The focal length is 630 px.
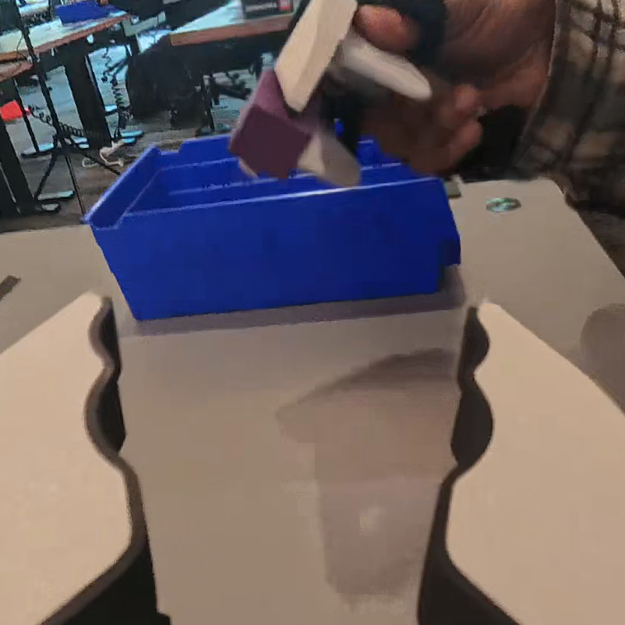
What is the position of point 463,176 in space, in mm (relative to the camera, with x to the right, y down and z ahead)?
(78, -70, 334)

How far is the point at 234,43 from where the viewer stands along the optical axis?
1.85 metres

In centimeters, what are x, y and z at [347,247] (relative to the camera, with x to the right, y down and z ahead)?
(2.6, -5.0, 50.2)

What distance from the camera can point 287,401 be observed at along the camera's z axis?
424 mm

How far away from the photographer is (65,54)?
11.590ft

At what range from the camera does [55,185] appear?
12.025 feet

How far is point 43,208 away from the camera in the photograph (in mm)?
3315

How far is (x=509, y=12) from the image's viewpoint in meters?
0.30

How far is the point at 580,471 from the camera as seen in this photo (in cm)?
8.4

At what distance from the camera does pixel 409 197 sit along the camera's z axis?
473 mm

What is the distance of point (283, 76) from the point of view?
9.06 inches
